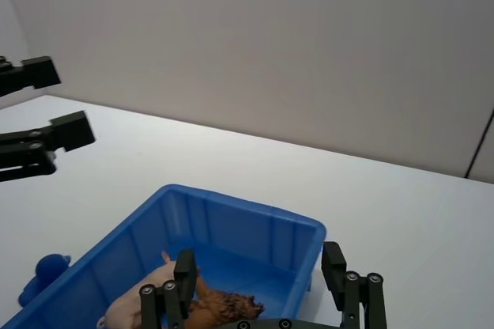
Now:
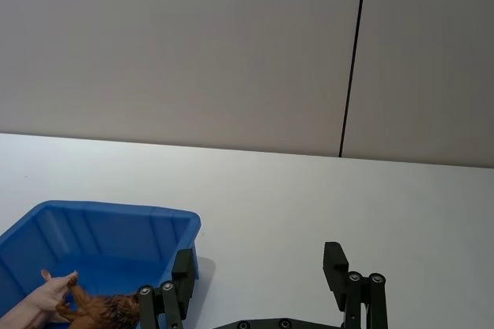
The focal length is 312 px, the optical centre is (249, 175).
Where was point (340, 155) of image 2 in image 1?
[466, 176]
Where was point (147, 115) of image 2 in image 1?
[257, 107]
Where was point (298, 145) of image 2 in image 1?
[418, 158]
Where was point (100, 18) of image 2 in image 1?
[229, 7]
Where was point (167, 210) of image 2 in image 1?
[290, 214]
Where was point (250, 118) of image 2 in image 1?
[368, 122]
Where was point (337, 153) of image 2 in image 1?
[464, 173]
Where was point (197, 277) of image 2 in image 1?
[308, 290]
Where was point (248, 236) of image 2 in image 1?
[362, 254]
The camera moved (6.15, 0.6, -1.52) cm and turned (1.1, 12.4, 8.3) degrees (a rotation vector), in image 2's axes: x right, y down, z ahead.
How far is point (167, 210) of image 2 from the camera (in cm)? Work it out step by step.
Same point in image 1: (290, 214)
Lens distortion: small
Without the rotation = (290, 214) rotated by (-1.1, -12.4, -8.3) degrees = (228, 218)
Parallax in x = 228 - 167 = 61 px
Pixels from centre = 228 - 249 = -21 px
Depth = (focal length * move right - pixels from centre * move ahead) / parallax = (312 * 6.15 - (-21) * (-1.52)) / 61 = (1918.8 - 31.92) / 61 = 1886.88 / 61 = 30.9 cm
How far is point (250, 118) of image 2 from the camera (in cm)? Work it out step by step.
Same point in image 1: (368, 122)
Lens distortion: small
Without the rotation = (368, 122) rotated by (-1.1, -12.4, -8.3) degrees = (288, 120)
Parallax in x = 288 - 250 = 38 px
Pixels from centre = 288 - 249 = 39 px
Depth = (focal length * move right - pixels from centre * move ahead) / parallax = (312 * 6.15 - 39 * (-1.52)) / 38 = (1918.8 - (-59.28)) / 38 = 1978.08 / 38 = 52.1 cm
